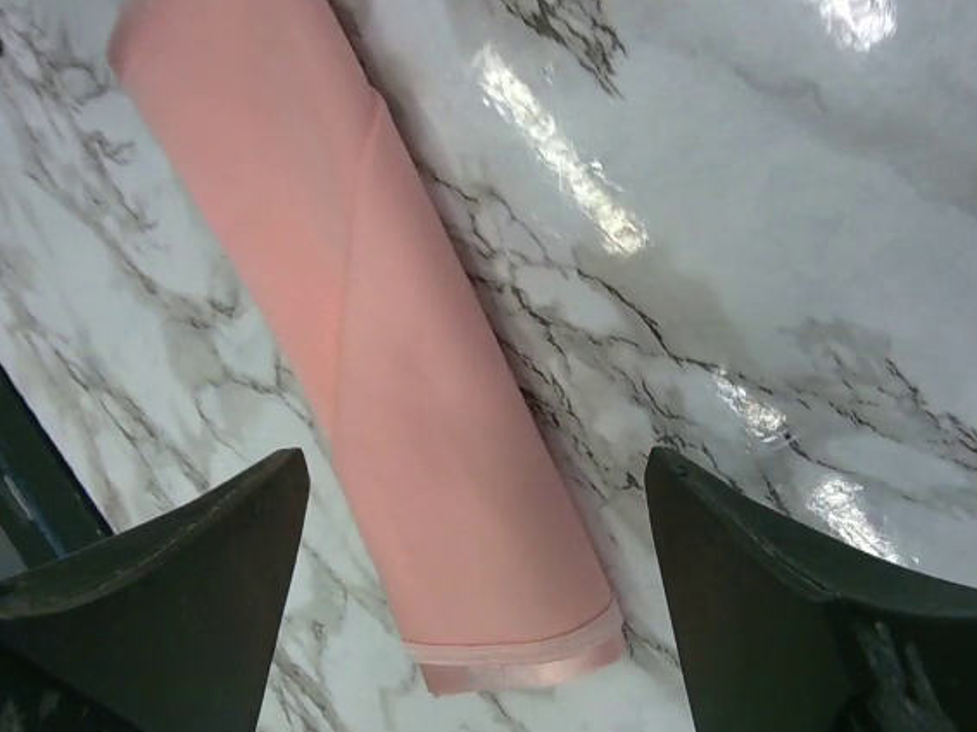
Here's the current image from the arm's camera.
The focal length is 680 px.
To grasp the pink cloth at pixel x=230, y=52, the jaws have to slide left.
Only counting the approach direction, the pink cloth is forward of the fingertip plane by 11.8 centimetres.
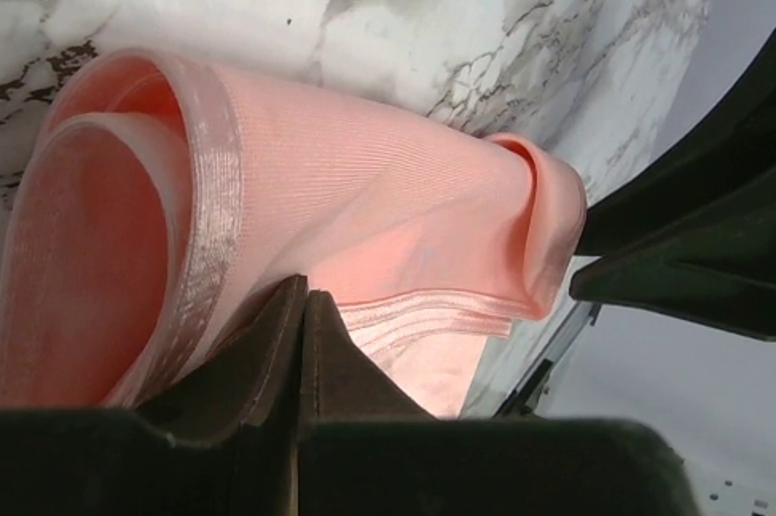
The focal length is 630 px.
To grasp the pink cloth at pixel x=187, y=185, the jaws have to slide left.
